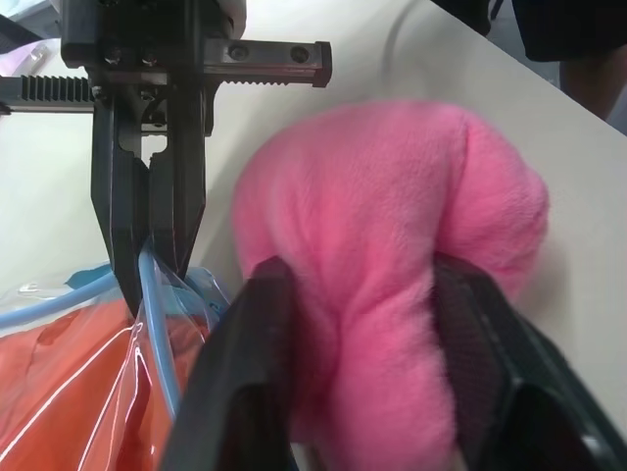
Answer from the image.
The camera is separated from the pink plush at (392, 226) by 8.1 cm.
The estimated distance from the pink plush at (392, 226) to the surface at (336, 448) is 4.7 cm.
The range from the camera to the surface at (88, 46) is 10.9 cm.
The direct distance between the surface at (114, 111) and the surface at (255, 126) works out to 11.5 cm.
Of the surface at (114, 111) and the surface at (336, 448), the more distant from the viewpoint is the surface at (114, 111).
